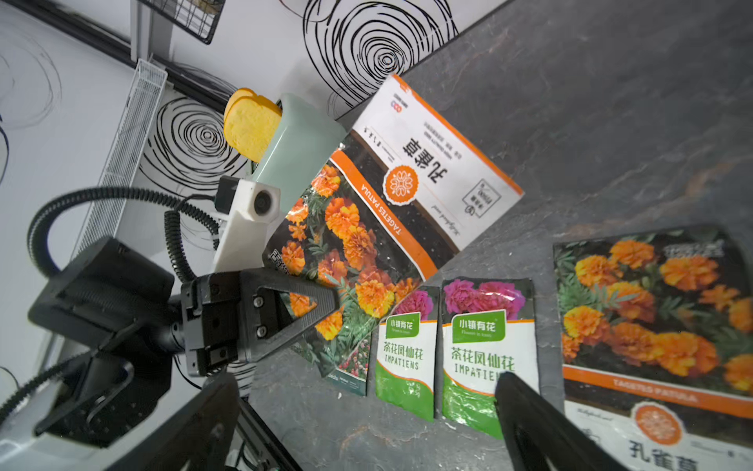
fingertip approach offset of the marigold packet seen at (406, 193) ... 3.9 inches
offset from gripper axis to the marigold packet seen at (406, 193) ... 0.9 inches right, then 1.4 inches up
